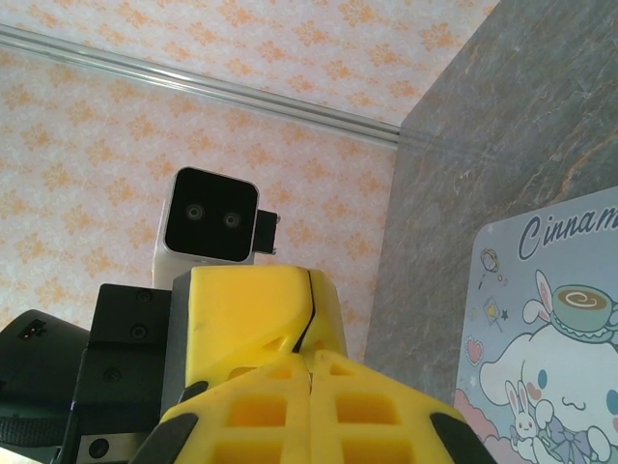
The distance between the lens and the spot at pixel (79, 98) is 76.2 centimetres.
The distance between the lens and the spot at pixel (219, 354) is 9.4 centimetres.
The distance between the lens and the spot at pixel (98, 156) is 74.6 centimetres.
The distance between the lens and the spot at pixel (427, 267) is 49.6 centimetres.
